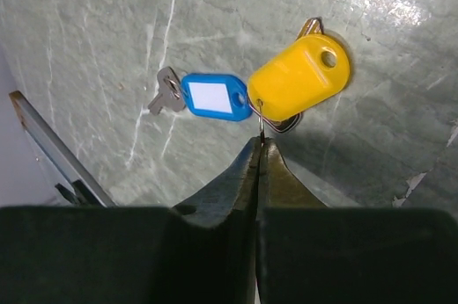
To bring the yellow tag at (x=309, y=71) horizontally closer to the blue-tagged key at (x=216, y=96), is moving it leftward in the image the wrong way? no
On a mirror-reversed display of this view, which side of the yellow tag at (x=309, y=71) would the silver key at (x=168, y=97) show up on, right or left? right
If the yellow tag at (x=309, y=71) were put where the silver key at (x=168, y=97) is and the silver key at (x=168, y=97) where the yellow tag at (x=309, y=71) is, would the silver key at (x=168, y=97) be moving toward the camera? yes
